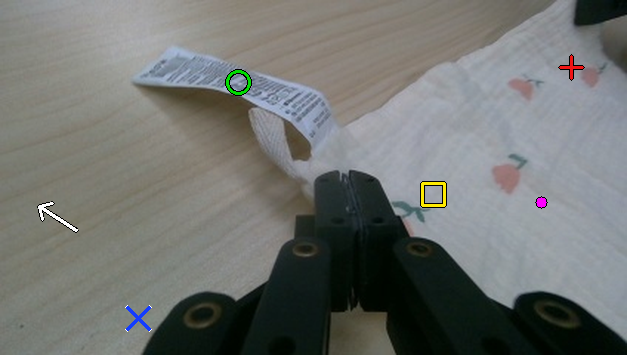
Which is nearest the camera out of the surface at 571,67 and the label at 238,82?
The nearer one is the label at 238,82.
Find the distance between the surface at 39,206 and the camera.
That's 103 mm.
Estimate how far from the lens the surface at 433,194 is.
It's roughly 129 mm from the lens.
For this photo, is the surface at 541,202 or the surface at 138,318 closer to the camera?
The surface at 138,318, I think.
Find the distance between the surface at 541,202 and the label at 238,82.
It's about 154 mm.
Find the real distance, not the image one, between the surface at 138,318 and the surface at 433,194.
Looks like 112 mm.
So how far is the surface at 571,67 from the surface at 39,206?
roughly 323 mm
